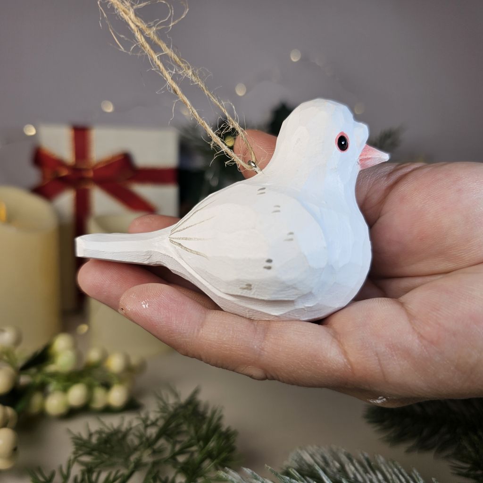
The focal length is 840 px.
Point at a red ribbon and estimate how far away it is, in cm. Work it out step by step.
Location: (95, 177)
Endpoints: (34, 162), (175, 182)
Apparent size = √((175 - 34)² + (182 - 162)²) = 142 px
Real size ≈ 12.1 cm
Depth = focal length · real size / apparent size = 840 · 12.1 / 142 = 71.6 cm
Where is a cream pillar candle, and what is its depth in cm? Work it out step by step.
Location: (111, 319)
Endpoints: (104, 216), (129, 355)
Apparent size = √((129 - 104)² + (355 - 216)²) = 141 px
Real size ≈ 11.2 cm
Depth = focal length · real size / apparent size = 840 · 11.2 / 141 = 66.7 cm
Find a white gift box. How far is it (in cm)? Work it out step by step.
Location: (104, 178)
Endpoints: (56, 210), (175, 130)
Apparent size = √((175 - 56)² + (210 - 130)²) = 143 px
Real size ≈ 12.2 cm
Depth = focal length · real size / apparent size = 840 · 12.2 / 143 = 71.7 cm
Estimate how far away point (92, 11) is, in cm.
73.0
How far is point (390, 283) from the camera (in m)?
0.565
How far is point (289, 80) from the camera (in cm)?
75.9
